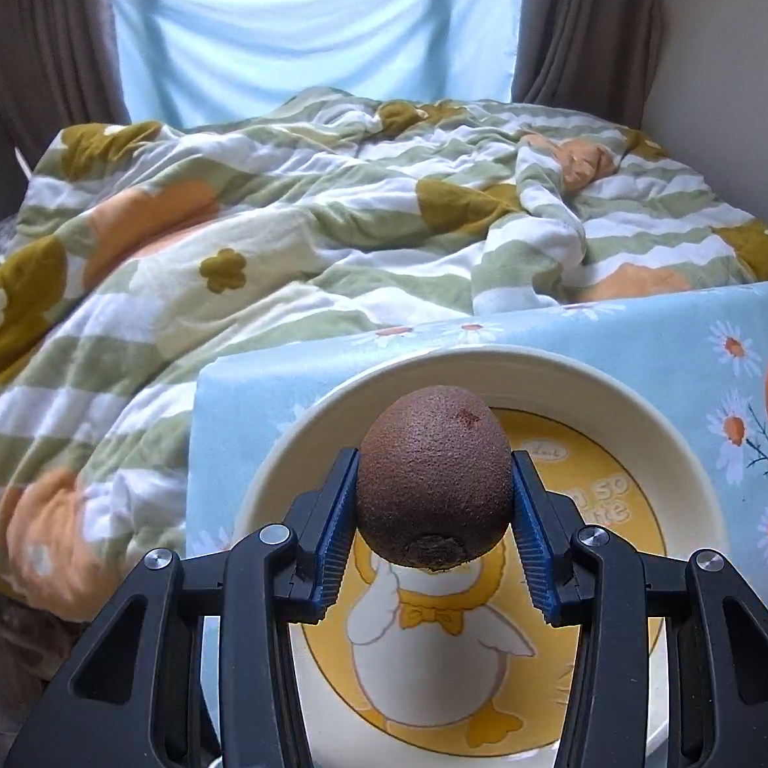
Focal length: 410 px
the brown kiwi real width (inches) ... 1.6
